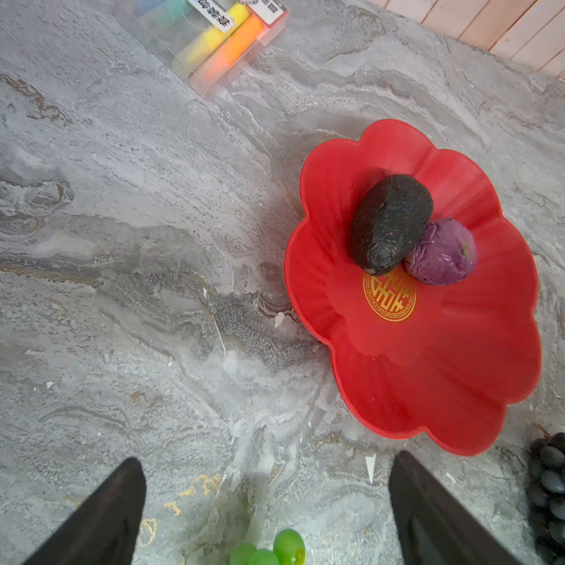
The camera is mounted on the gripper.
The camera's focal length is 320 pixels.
In the depth comparison of the black-green avocado and the gold emblem, the closer one is the black-green avocado.
The estimated length of the black-green avocado is 7.9cm.
The small purple fruit sits 26.1cm from the camera.
The width across the black-green avocado works out to 5.4cm.
Going straight from the black-green avocado at (393, 213) to the gold emblem at (390, 291) covers 7.5cm.
